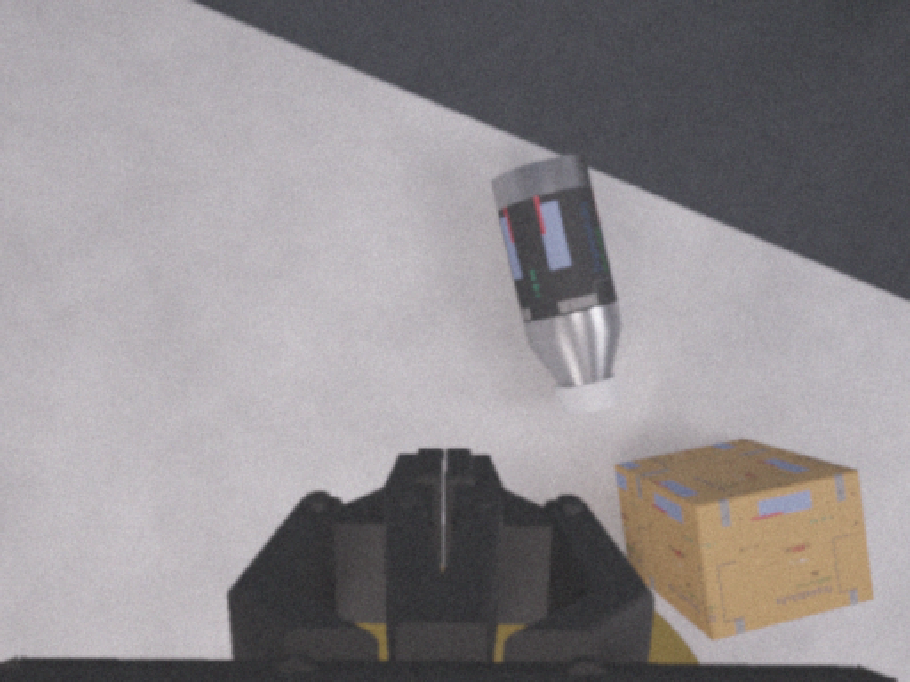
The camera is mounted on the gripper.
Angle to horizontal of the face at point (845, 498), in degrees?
0
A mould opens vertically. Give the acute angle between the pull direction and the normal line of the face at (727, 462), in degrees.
90
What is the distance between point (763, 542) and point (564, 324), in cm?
12.6
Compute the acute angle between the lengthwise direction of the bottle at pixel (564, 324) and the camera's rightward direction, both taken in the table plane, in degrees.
76
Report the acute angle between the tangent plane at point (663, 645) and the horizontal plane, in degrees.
29
